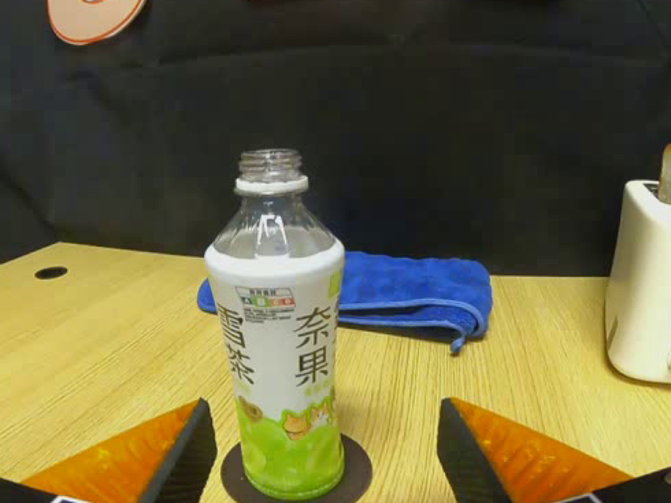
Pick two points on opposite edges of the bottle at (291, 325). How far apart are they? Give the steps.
Physical size ≈ 4.6 cm
Edges: (222, 325), (337, 325)
Size in pixels = 337 − 222 = 115 px
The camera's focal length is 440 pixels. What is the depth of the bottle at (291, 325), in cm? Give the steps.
Depth = focal length × physical size ÷ size in pixels = 440 × 4.6 ÷ 115 = 17.6 cm
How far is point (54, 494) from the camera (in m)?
0.069
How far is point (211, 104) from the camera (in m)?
0.522
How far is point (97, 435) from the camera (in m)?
0.247
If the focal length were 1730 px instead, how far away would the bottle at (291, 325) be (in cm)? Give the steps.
Depth = focal length × physical size ÷ size in pixels = 1730 × 4.6 ÷ 115 = 69.2 cm
